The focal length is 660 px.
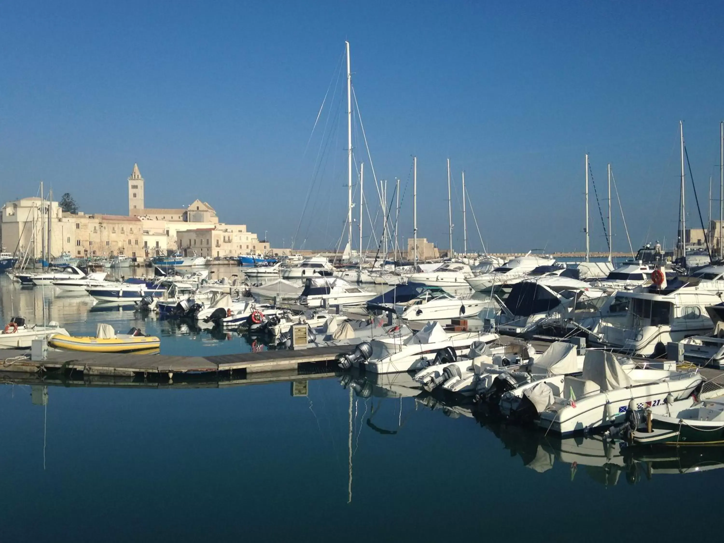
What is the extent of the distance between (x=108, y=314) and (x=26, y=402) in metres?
21.0

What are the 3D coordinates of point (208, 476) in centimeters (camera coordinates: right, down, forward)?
(-265, 354, 1138)

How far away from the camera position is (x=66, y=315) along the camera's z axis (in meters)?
36.5

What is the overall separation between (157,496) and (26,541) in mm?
2018

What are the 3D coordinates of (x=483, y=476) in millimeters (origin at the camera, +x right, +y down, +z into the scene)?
(2140, 3604, 11586)

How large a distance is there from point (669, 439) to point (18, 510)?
1121 centimetres

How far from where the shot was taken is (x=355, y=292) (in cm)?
3622

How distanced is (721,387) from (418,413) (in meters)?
6.71

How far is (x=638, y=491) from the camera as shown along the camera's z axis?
10891 mm

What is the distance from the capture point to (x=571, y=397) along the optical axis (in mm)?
13430

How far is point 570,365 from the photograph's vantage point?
50.8 feet

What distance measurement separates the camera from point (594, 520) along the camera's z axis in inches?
386

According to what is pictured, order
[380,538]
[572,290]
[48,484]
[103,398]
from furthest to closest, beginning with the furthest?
[572,290], [103,398], [48,484], [380,538]

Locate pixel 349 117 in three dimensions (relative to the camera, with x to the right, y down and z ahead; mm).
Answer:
(-784, -9534, 40781)

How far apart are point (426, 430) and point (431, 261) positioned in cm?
5650

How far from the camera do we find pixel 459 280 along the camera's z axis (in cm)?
4700

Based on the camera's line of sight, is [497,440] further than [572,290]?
No

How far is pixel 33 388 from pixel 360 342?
9692 millimetres

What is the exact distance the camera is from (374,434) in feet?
46.4

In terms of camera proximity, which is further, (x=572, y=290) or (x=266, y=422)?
(x=572, y=290)

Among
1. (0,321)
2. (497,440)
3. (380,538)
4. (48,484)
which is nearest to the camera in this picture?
(380,538)

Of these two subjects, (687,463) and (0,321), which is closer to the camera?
(687,463)

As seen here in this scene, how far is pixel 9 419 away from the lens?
1499 cm
